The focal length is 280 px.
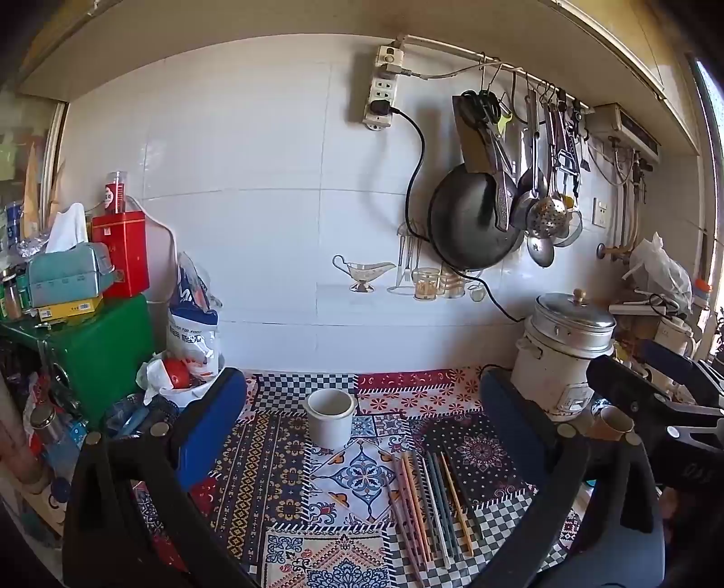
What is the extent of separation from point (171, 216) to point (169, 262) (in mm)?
105

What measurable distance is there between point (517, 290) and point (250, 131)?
73.8cm

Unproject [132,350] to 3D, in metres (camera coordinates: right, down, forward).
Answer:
(-0.488, 0.125, 0.430)

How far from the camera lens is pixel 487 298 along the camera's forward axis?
2.110 ft

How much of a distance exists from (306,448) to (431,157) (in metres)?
0.640

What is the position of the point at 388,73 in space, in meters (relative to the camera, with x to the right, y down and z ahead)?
(0.051, -0.423, 0.417)

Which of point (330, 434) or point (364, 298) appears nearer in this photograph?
point (330, 434)

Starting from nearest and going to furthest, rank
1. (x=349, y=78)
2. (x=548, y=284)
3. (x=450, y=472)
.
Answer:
(x=450, y=472)
(x=349, y=78)
(x=548, y=284)

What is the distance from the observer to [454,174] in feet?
1.600

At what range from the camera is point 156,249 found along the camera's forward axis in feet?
1.686

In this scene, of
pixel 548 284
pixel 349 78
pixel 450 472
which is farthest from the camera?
pixel 548 284

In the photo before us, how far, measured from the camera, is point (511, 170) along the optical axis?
1.417ft

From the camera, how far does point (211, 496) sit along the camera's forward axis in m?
0.309

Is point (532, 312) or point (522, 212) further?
point (532, 312)

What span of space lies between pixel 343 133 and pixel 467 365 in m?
0.640

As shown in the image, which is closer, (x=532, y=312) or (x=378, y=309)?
(x=378, y=309)

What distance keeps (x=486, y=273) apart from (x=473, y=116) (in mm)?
363

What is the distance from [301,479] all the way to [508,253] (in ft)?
2.053

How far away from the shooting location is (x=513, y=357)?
2.327 ft

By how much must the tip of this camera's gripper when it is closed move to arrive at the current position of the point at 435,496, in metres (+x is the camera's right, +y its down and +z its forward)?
(0.121, 0.308, 0.230)

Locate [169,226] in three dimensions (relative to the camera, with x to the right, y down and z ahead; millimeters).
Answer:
(-435, -146, 506)

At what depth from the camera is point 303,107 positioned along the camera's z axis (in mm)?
472

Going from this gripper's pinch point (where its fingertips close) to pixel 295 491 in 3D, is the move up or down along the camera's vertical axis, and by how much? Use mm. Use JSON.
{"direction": "down", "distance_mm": 294}

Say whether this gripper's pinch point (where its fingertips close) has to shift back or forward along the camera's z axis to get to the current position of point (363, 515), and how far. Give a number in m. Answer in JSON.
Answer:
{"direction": "forward", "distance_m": 0.196}

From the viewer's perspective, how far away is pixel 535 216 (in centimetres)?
50.6

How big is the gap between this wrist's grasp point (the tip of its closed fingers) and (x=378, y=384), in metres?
0.558

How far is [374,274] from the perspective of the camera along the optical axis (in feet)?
1.948
